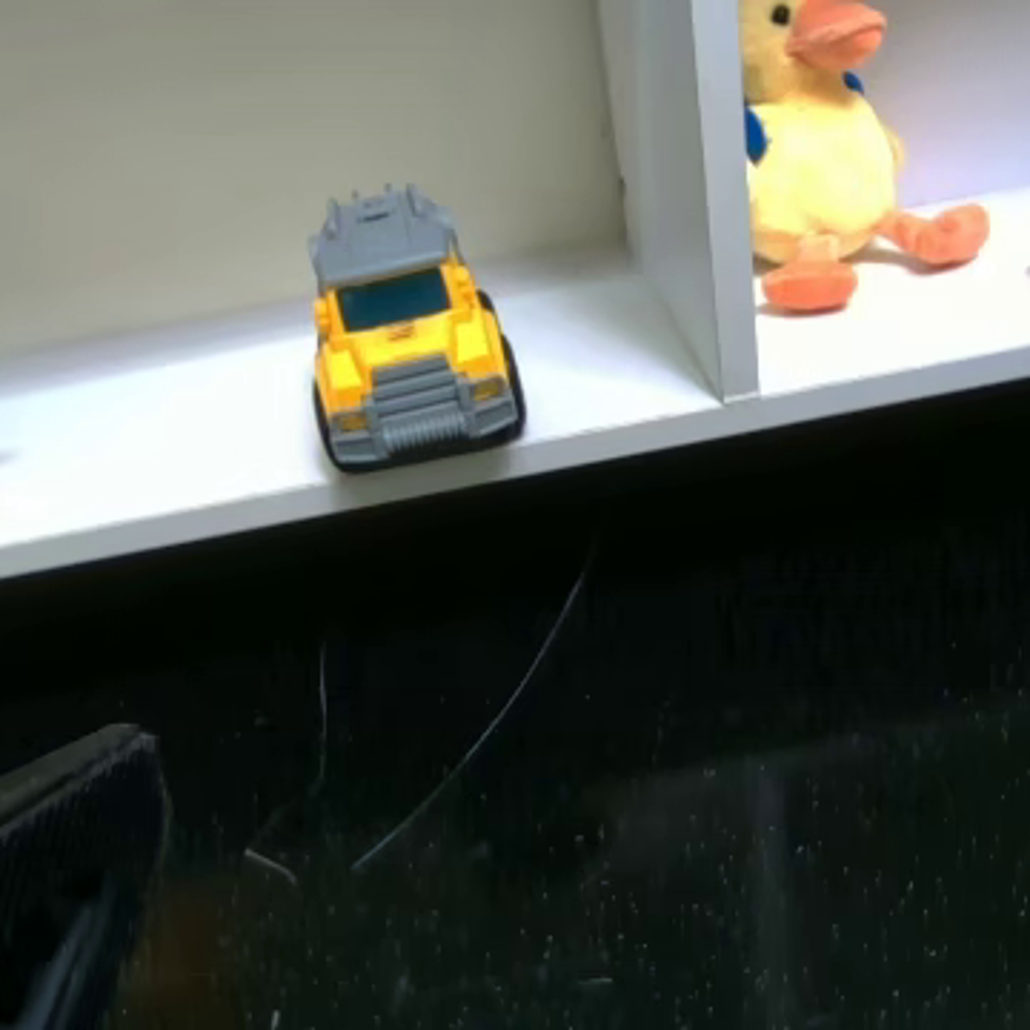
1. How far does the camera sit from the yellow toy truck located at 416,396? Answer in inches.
approx. 10.5 in
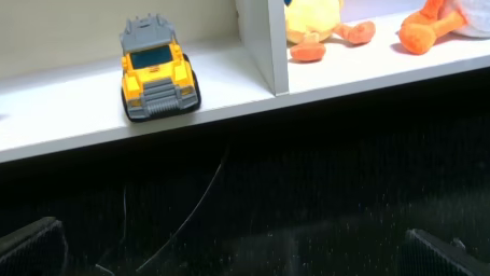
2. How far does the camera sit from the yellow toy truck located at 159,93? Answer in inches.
approx. 10.5 in
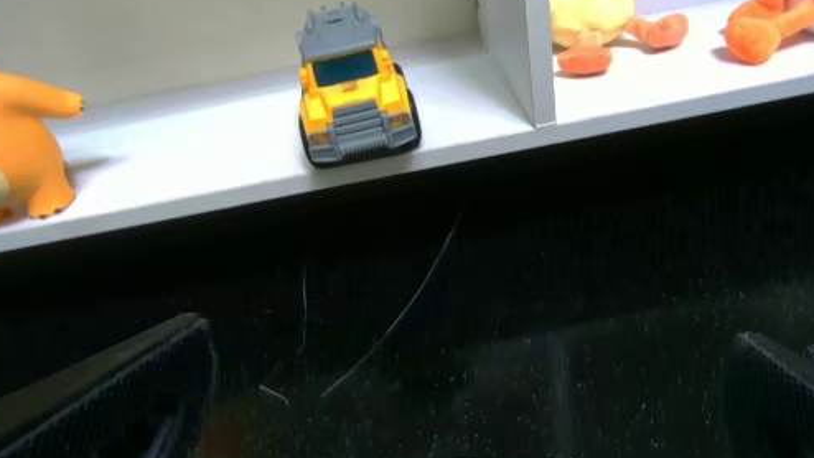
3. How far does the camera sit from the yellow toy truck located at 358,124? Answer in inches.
approx. 10.5 in
